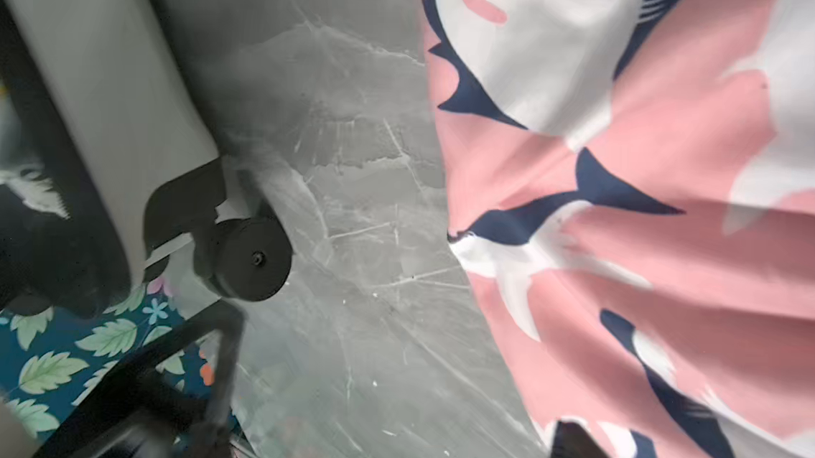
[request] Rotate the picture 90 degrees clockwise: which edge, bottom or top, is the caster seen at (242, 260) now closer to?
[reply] top
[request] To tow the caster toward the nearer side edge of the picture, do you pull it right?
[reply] no
